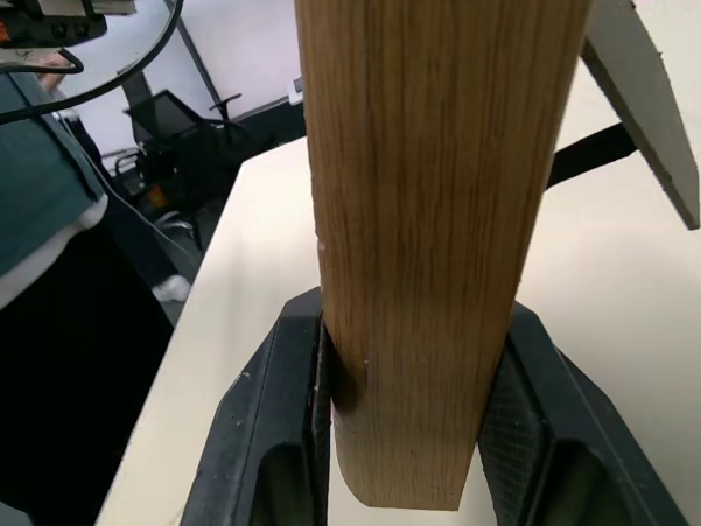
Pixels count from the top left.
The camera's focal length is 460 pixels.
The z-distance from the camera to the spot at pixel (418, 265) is 60 millimetres.
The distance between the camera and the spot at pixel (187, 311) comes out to 340 millimetres.
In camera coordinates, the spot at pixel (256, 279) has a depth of 341 millimetres.
